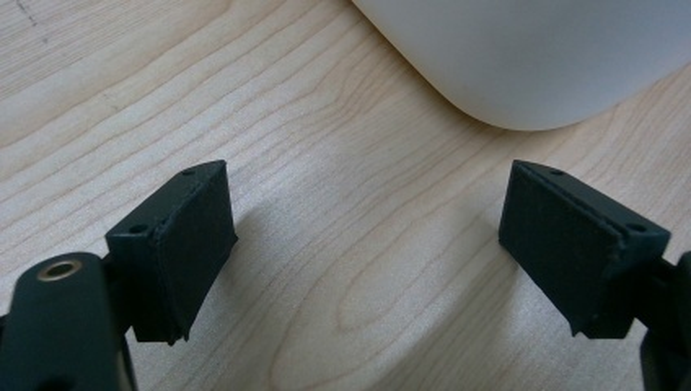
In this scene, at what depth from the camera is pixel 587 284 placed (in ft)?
0.24

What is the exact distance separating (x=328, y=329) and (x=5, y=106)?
0.466 feet

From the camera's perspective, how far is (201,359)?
0.10 meters

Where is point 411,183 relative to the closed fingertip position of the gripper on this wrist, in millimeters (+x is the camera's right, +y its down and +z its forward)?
(19, 0, 21)

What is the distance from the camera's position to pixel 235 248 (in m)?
0.12

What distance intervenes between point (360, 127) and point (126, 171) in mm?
85

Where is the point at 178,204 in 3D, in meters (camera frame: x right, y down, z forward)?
(-0.035, 0.002, 0.075)

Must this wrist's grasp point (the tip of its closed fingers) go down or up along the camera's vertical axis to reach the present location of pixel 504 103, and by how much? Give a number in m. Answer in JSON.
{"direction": "up", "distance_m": 0.024}

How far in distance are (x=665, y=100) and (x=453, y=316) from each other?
13.2 centimetres

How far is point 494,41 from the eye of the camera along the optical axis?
89mm

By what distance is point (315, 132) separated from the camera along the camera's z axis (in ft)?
0.44

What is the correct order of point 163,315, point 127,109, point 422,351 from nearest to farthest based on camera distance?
point 163,315
point 422,351
point 127,109

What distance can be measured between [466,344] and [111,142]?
0.456 feet

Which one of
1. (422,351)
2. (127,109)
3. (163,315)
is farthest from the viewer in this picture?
(127,109)

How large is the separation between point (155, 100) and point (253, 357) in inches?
3.93

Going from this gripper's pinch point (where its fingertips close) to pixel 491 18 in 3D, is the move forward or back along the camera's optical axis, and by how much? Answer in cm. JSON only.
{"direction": "back", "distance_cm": 2.6}

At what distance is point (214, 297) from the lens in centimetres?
11.1

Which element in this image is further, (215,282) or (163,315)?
(215,282)

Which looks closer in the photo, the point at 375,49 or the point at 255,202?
the point at 255,202

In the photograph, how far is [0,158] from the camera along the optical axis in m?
0.12

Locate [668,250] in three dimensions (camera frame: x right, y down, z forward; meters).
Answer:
(0.110, 0.019, 0.120)

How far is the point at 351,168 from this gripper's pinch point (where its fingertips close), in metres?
0.02

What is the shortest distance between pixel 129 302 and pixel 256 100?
0.09 metres

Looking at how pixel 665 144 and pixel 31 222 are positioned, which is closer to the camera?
pixel 31 222

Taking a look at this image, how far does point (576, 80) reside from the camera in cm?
9.1

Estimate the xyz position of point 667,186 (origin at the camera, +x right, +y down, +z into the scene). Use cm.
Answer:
(12.1, -0.4, 13.2)

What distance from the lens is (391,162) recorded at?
13.1 cm
